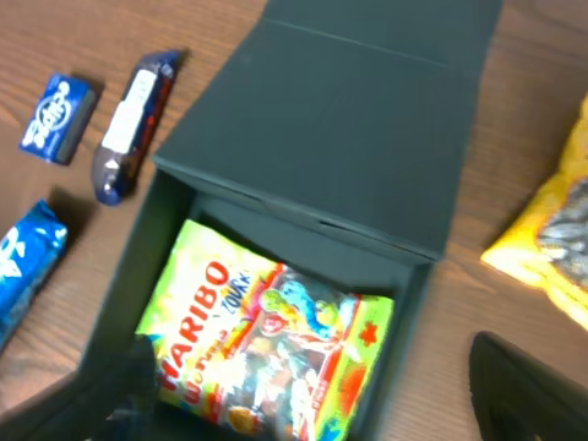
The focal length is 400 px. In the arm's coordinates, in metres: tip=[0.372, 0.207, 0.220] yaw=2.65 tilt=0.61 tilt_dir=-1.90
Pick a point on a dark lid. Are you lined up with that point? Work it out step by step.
Dark lid: at (325, 128)
Where the gripper would land if lowered vertically: (337, 312)
Error right in the picture ≈ -0.008 m
Error up in the picture ≈ 0.133 m
Picture right, in the arm's axes = (cos(yaw), sin(yaw)) = (cos(2.65), sin(2.65)) = (-0.882, 0.472)
Picture up, in the arm's axes = (-sin(yaw), cos(yaw)) = (-0.472, -0.882)
Move = error right × picture right + error up × picture up = -0.008 × (-0.882, 0.472) + 0.133 × (-0.472, -0.882) = (-0.056, -0.121) m
New position = tip + move = (0.372, 0.207) + (-0.056, -0.121) = (0.316, 0.086) m
Distance to move = √((-0.056)² + (-0.121)²) = 0.133 m
Lined up (within 0.02 m)? 0.133 ≥ 0.02, so no
